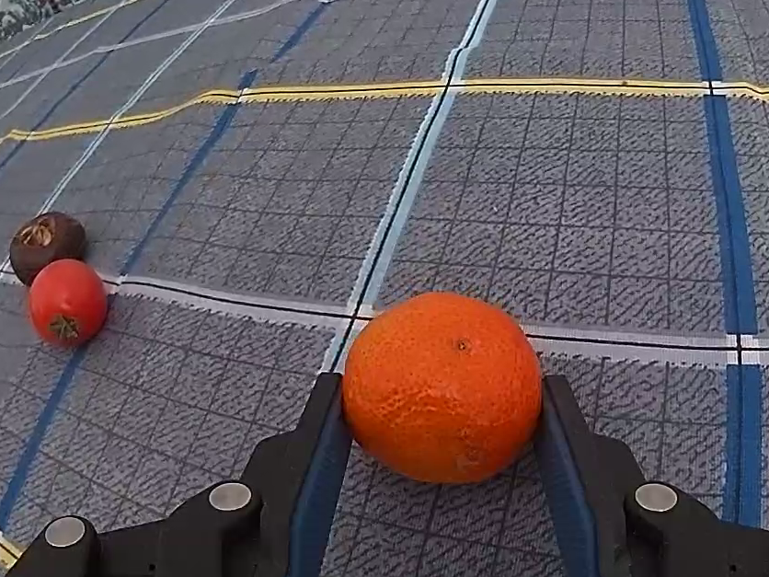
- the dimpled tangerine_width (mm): 39
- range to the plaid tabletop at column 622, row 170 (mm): 173
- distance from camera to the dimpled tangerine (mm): 100
